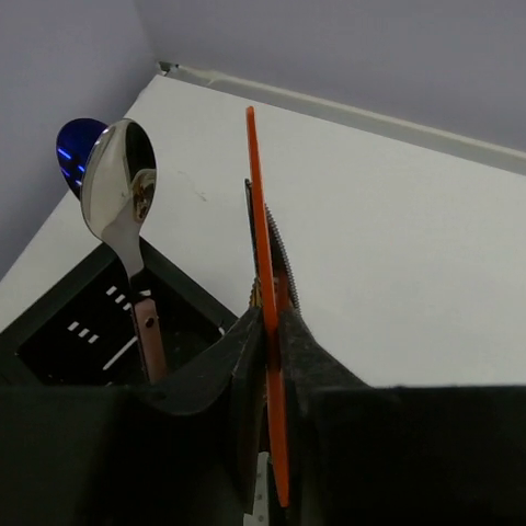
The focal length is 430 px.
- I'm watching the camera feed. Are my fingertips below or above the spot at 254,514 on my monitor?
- The fingertips appear above the spot at 254,514 in the frame.
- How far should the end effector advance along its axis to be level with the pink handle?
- I'd say 4.0 cm.
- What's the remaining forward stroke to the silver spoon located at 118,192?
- Roughly 7.6 cm.
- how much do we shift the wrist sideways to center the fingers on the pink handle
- Maybe 7.3 cm to the left.
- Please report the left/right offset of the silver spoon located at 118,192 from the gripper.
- It's 7.5 cm to the left.
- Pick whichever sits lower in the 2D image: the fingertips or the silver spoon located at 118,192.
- In the 2D image, the fingertips appear lower than the silver spoon located at 118,192.
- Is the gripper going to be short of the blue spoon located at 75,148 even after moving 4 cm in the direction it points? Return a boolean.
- True
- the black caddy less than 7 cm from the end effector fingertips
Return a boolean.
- False
